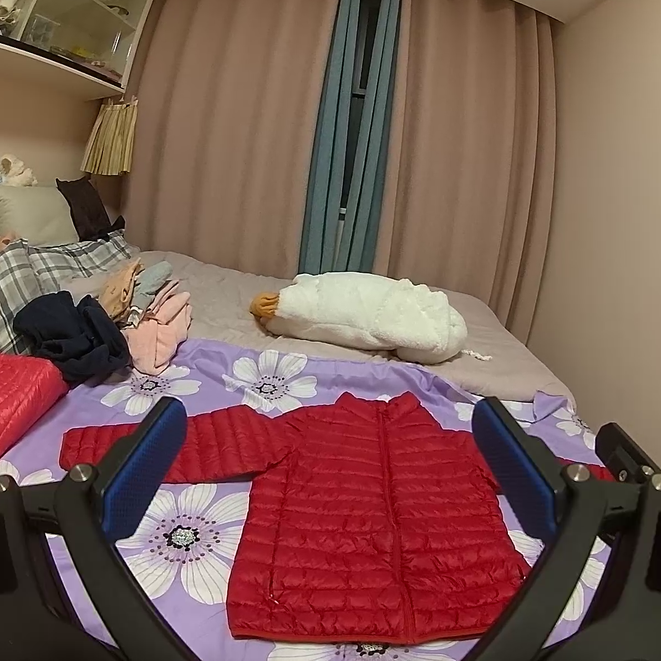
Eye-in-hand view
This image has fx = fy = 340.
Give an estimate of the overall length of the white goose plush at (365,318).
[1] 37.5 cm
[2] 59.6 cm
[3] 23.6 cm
2
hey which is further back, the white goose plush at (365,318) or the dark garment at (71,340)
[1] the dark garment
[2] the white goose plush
2
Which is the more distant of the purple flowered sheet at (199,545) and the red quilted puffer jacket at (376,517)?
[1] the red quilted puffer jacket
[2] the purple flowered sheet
1
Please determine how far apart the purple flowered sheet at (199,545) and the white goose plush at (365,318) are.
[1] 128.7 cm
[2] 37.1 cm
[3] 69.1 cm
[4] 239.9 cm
3
